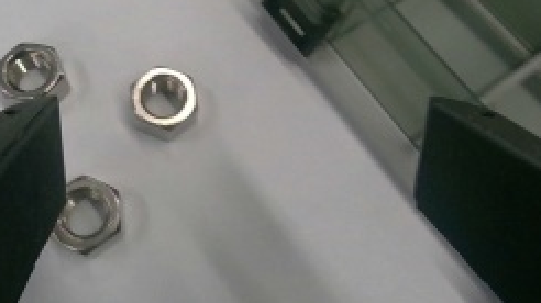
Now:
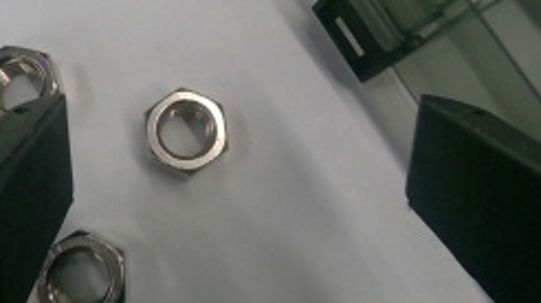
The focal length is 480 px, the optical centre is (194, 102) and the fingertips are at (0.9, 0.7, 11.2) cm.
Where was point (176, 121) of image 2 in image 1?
[155, 89]
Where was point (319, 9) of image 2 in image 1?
[266, 2]
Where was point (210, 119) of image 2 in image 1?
[181, 87]
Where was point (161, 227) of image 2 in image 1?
[148, 173]
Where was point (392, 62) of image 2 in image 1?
[323, 34]
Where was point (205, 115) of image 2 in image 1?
[177, 84]
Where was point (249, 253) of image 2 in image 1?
[222, 192]
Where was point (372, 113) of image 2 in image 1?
[317, 82]
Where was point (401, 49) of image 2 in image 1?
[324, 20]
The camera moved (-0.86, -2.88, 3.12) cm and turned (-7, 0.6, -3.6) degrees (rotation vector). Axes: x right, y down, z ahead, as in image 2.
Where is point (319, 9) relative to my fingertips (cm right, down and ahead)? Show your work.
Match in image 1: (266, 2)
Lens distortion: small
Corrected for the turn = (266, 2) rotated by (7, -0.6, 3.6) degrees = (271, -56)
Shift in y = -56 - 9 = -65 px
Pixels from centre = -56 - 102 = -158 px
Depth = (focal length * move down - pixels from centre * move ahead) / shift = (480 * (-2.88) - (-158) * 3.12) / (-65) = (-1382.4 - (-492.96)) / (-65) = -889.44 / (-65) = 13.7 cm
Right of the camera = (x - centre x) * depth / focal length = (319 - 194) * 13.7 / 480 = 3.6 cm
Down from the camera = (y - centre y) * depth / focal length = (9 - 102) * 13.7 / 480 = -2.7 cm
Offset = (right, down, depth) - fingertips = (3.6, -2.7, 13.7) - (0.9, 0.7, 11.2) = (2.7, -3.4, 2.5) cm
Between the fingers? no
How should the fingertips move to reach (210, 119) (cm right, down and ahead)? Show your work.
Match in image 1: (181, 87)
Lens distortion: small
Corrected for the turn = (181, 87) rotated by (7, -0.6, 3.6) degrees = (179, 27)
Shift in y = 27 - 119 = -92 px
Pixels from centre = 27 - 102 = -75 px
Depth = (focal length * move down - pixels from centre * move ahead) / shift = (480 * (-2.88) - (-75) * 3.12) / (-92) = (-1382.4 - (-234)) / (-92) = -1148.4 / (-92) = 12.5 cm
Right of the camera = (x - centre x) * depth / focal length = (210 - 194) * 12.5 / 480 = 0.4 cm
Down from the camera = (y - centre y) * depth / focal length = (119 - 102) * 12.5 / 480 = 0.4 cm
Offset = (right, down, depth) - fingertips = (0.4, 0.4, 12.5) - (0.9, 0.7, 11.2) = (-0.5, -0.3, 1.3) cm
Between the fingers? maybe
